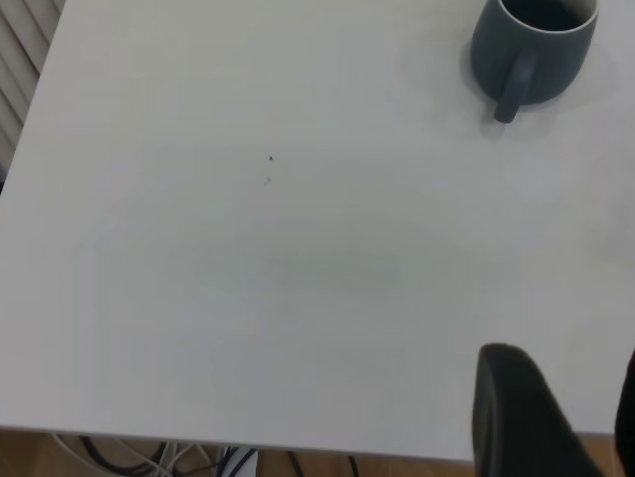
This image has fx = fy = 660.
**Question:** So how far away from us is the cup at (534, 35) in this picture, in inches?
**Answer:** 19.7 inches.

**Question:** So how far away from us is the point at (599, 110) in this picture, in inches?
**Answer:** 22.0 inches.

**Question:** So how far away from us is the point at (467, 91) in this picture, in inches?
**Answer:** 22.6 inches.

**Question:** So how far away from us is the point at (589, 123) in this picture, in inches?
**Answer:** 21.8 inches.

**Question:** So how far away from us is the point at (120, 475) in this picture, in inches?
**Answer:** 57.3 inches.

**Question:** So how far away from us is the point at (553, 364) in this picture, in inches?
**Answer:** 18.4 inches.

